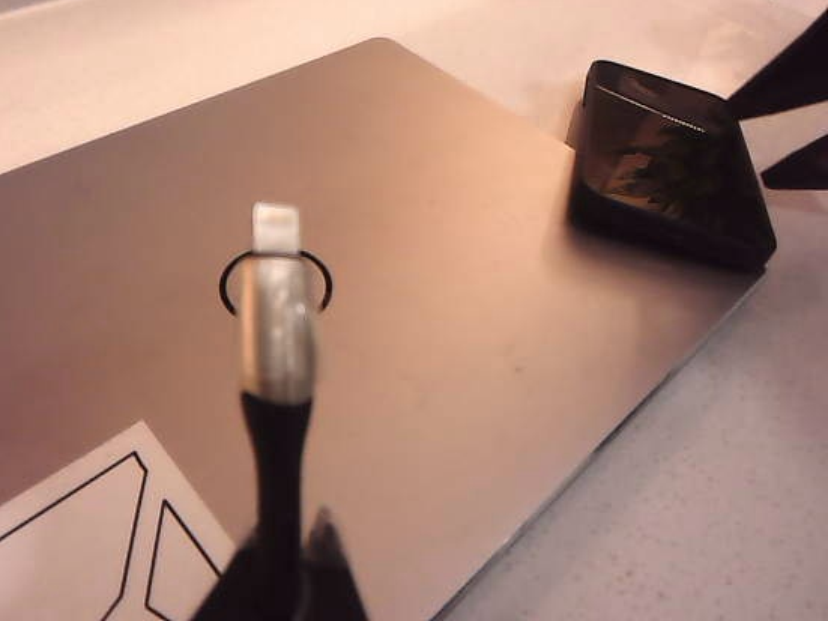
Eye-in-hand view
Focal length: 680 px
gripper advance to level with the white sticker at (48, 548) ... 53 millimeters
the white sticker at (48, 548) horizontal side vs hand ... Left
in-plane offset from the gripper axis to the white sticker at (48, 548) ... Left by 71 millimeters; down by 71 millimeters
